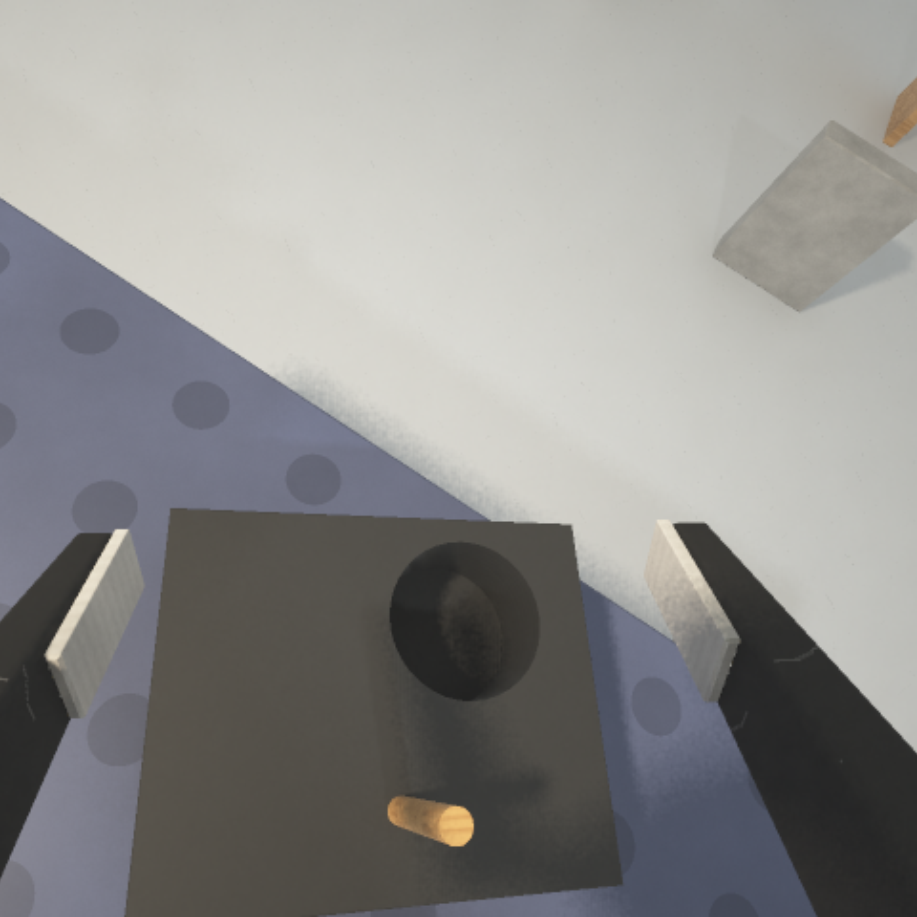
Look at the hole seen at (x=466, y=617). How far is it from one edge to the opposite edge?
5.5 cm.

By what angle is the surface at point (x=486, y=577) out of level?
89°.

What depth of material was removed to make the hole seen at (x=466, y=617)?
3.7 cm.

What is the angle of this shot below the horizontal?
60°.

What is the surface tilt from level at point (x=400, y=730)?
0°.

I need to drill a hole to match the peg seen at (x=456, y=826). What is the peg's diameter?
0.8 cm.

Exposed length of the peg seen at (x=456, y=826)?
5.7 cm.

